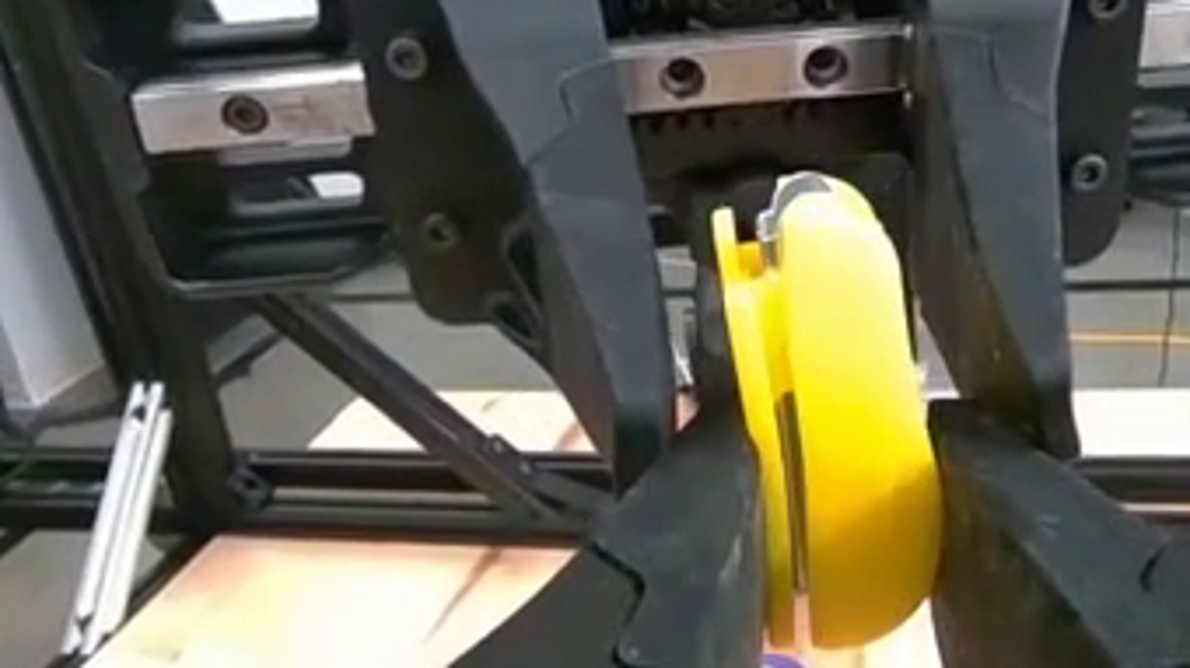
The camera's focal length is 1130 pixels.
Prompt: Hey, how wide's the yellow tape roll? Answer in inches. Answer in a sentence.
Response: The true width of the yellow tape roll is 0.6 inches.

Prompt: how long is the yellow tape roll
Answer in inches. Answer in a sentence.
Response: A ruler laid along the yellow tape roll would read about 1.6 inches.

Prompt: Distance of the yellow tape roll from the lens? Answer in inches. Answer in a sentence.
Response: The range from the camera to the yellow tape roll is 3.8 inches.

